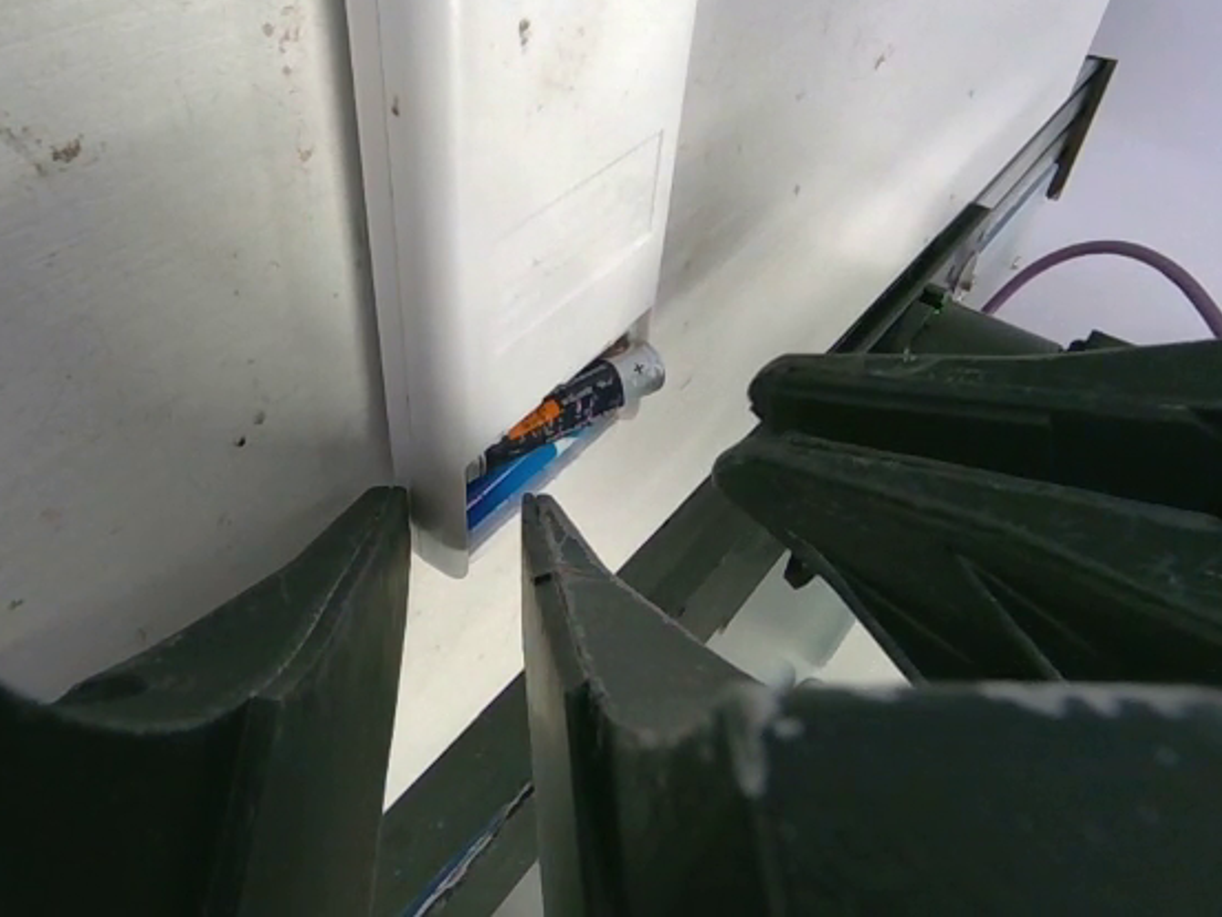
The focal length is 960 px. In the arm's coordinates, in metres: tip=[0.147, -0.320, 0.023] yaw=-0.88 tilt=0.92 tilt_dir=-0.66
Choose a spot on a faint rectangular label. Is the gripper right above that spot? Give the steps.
Faint rectangular label: pixel (575, 237)
Where the gripper would land: (463, 507)
Gap right in the image: about 0.020 m
Gap up in the image: about 0.042 m
Image right, in the arm's axes = (cos(yaw), sin(yaw)) = (cos(-0.88), sin(-0.88)) = (0.637, -0.771)
Image up, in the arm's axes = (-sin(yaw), cos(yaw)) = (0.771, 0.637)
Move = gap right * image right + gap up * image up = 0.020 * (0.637, -0.771) + 0.042 * (0.771, 0.637) = (0.045, 0.011) m
New position = tip + move = (0.147, -0.320) + (0.045, 0.011) = (0.192, -0.309) m
Length of the move = sqrt(0.045^2 + 0.011^2) = 0.046 m
Lined up (within 0.02 m)? 0.046 >= 0.02, so no
